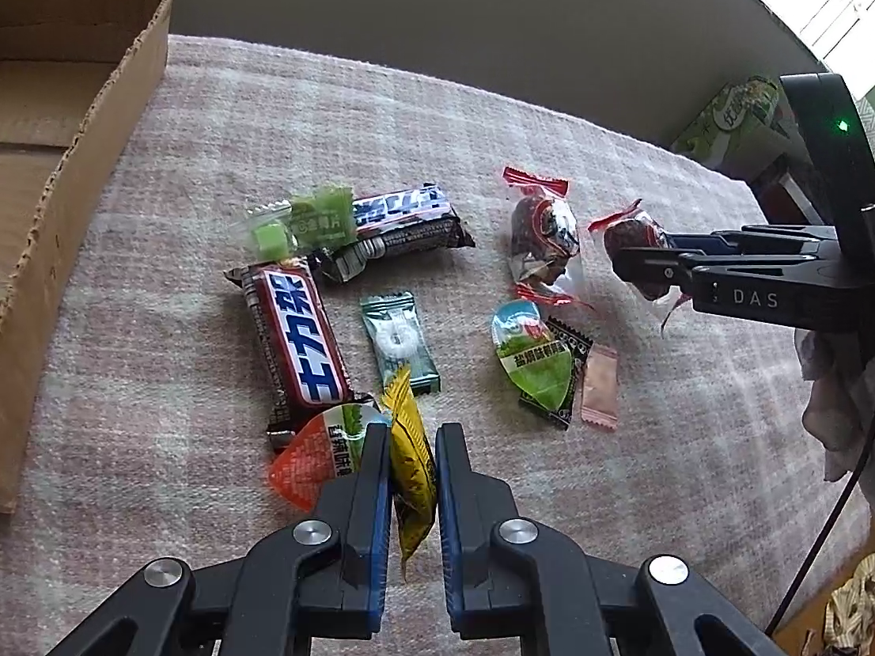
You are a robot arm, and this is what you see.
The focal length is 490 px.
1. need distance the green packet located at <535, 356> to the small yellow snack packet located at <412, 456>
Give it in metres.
0.116
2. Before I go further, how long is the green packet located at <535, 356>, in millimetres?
50
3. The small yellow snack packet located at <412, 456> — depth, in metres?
0.106
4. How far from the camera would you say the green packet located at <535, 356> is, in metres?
0.208
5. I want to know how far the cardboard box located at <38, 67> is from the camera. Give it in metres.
0.203
